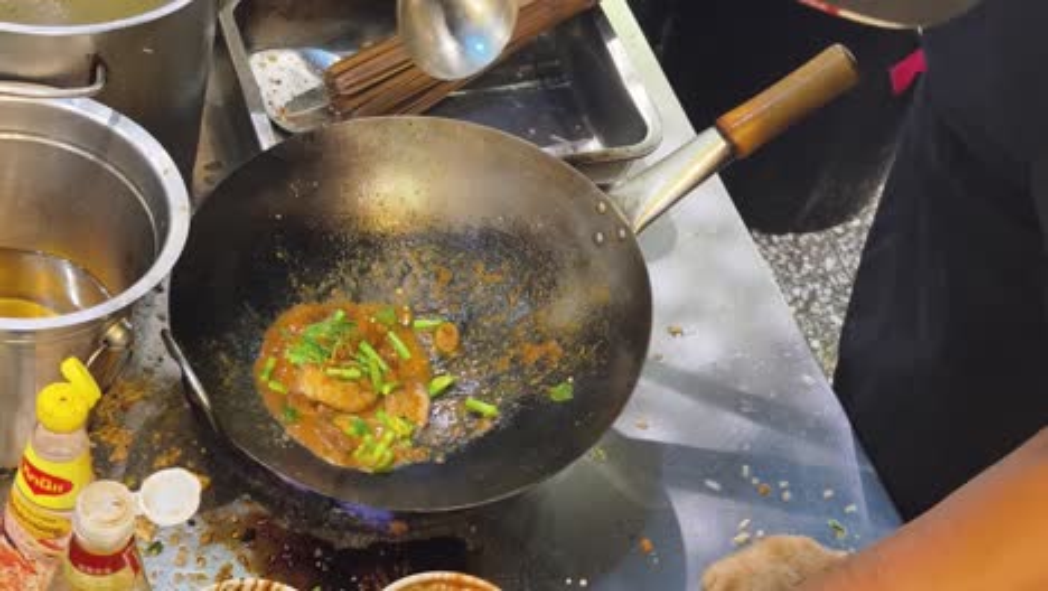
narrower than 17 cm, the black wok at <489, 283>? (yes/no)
no
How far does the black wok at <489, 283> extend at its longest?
56 cm
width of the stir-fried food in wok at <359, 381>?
12 cm
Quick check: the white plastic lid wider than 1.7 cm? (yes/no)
yes
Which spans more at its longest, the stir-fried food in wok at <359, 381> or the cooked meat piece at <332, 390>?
the stir-fried food in wok
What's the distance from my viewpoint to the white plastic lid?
123 cm
